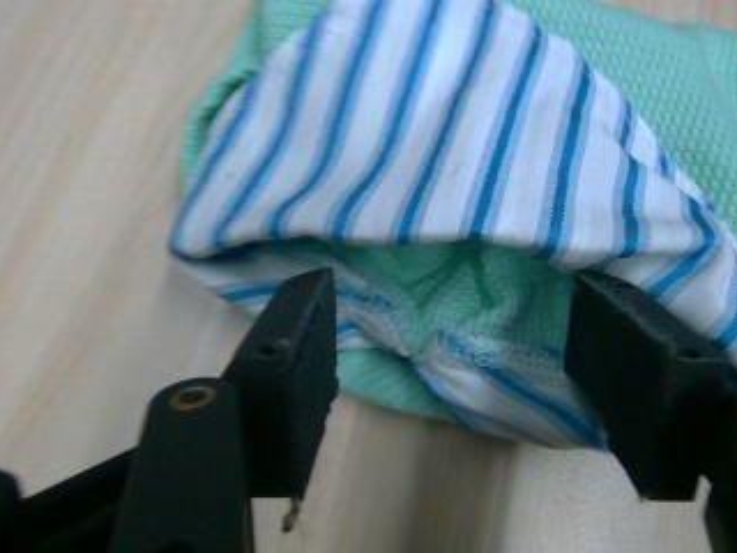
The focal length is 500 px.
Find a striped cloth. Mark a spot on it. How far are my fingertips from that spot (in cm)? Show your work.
Where the fingertips would meet: at (452, 310), depth ≈ 11.4 cm
Striped cloth: at (424, 132), depth ≈ 9.8 cm
Ahead = object depth - fingertip depth = 9.8 - 11.4 = -1.6 cm
Right of the fingertips ≈ -0.7 cm
Down from the fingertips ≈ -3.6 cm
Total distance = sqrt(ahead^2 + right^2 + down^2) = sqrt((-1.6)^2 + (-0.7)^2 + (-3.6)^2) = 4.0 cm
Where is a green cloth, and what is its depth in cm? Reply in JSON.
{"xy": [724, 88], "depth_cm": 13.0}
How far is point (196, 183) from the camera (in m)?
0.109
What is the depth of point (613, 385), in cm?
8.2
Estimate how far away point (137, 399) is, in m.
0.126
